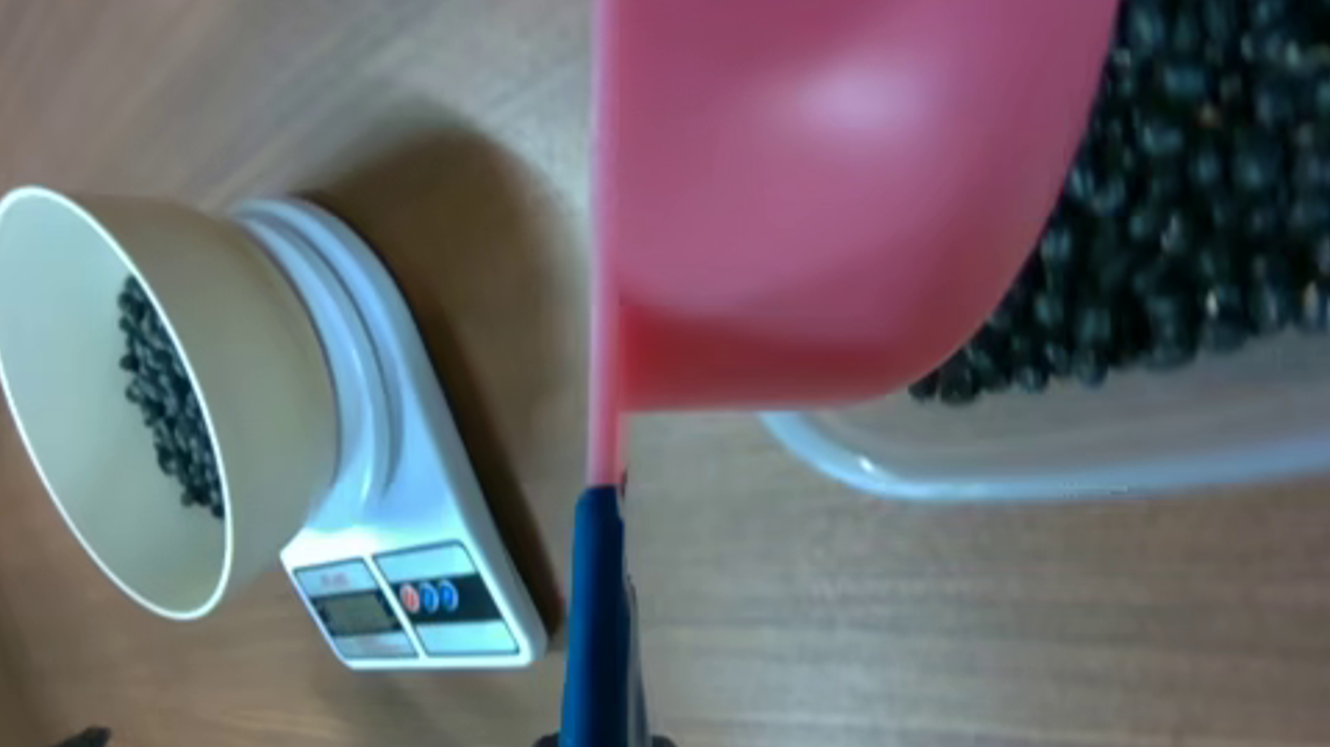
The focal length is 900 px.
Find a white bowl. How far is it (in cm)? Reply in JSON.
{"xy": [68, 242], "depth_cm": 35.9}
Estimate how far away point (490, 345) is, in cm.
34.5
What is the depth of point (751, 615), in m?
0.313
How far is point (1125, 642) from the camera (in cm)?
23.9
